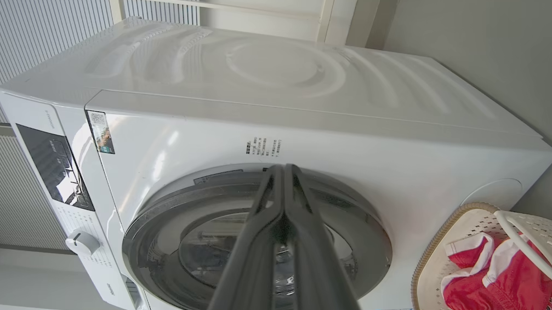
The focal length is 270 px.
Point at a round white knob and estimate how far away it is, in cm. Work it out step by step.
Position in the image: (81, 243)
Edges: (71, 233), (92, 252)
Size in the image = sqrt((92 - 71)**2 + (252 - 233)**2) = 28 px
Physical size ~ 5.5 cm
Distance = focal length * physical size / size in the image = 270 * 5.5 / 28 = 53.0 cm
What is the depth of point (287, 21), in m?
1.211
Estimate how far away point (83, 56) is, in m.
0.473
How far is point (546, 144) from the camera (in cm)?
41.5
